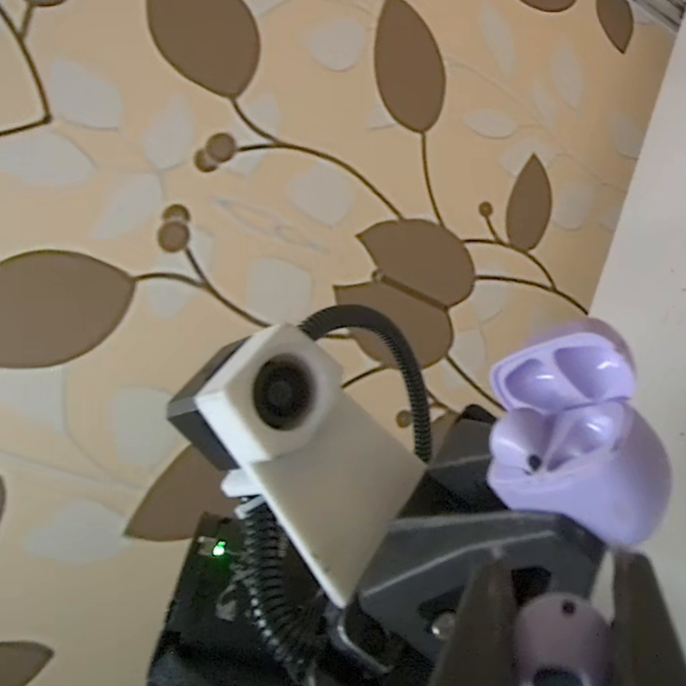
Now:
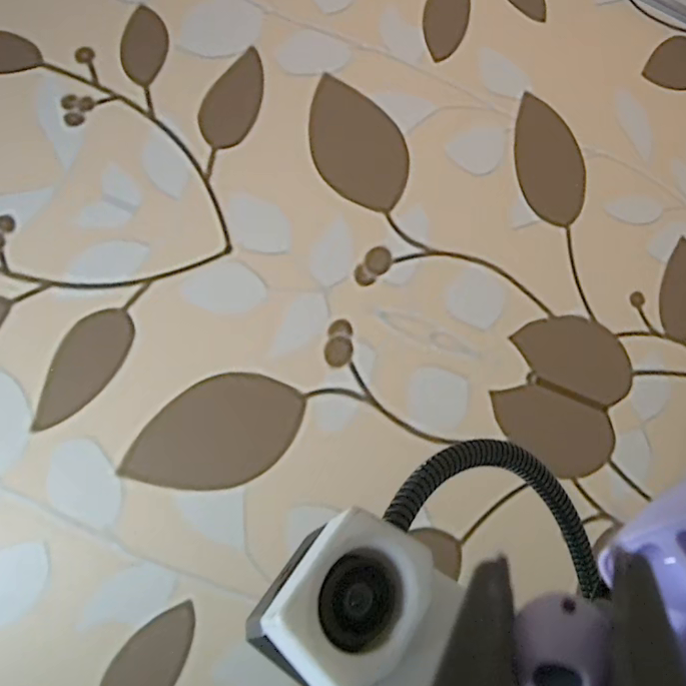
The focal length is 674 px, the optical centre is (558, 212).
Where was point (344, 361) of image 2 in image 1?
[179, 246]
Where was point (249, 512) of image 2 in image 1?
[69, 392]
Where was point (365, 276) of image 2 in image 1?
[205, 162]
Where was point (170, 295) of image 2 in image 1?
out of view
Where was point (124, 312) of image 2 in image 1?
out of view
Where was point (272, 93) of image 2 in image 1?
out of view
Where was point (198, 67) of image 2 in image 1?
out of view
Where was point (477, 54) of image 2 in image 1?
out of view
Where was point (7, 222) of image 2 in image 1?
out of view
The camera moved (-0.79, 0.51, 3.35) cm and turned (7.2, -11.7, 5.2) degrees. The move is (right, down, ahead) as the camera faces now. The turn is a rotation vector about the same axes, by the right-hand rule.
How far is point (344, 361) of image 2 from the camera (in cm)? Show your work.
In image 1: (179, 246)
Lens distortion: small, but non-square pixels can throw off triangulation
Depth ≈ 65.1 cm
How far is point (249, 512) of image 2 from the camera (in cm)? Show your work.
In image 1: (69, 392)
Lens distortion: small, but non-square pixels can throw off triangulation
Depth ≈ 59.6 cm
